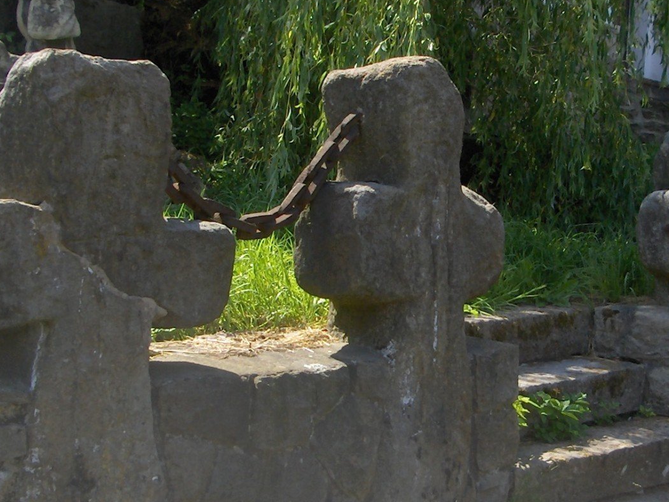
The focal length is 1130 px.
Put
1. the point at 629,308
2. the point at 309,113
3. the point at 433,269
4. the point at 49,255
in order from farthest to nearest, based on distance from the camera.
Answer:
the point at 309,113 > the point at 629,308 > the point at 433,269 > the point at 49,255

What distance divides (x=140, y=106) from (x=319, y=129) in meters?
2.96

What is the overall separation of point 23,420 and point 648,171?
5290 millimetres

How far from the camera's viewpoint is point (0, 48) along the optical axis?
244 inches

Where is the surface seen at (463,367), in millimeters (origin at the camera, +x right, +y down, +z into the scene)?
(396, 357, 3438)

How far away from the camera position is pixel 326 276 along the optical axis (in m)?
3.23

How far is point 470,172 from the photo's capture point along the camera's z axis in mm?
7118

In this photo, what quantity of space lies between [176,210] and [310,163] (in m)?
2.32

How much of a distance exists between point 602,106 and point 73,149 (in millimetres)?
4476

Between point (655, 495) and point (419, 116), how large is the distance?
73.5 inches

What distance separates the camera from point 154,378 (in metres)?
2.81

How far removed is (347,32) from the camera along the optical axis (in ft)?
18.1

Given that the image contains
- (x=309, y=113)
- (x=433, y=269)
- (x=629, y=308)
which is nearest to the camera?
(x=433, y=269)

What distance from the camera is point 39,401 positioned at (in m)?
2.53

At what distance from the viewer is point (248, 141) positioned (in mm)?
6228

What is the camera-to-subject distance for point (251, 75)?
625cm

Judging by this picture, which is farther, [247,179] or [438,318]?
[247,179]

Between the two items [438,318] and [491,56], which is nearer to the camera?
[438,318]

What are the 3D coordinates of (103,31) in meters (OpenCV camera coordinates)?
(-1.50, -1.42, 7.38)

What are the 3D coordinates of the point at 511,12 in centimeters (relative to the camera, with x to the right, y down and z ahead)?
(100, -135, 633)

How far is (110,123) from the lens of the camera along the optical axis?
8.62 feet

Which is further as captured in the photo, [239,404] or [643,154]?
[643,154]

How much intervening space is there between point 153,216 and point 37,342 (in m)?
0.41
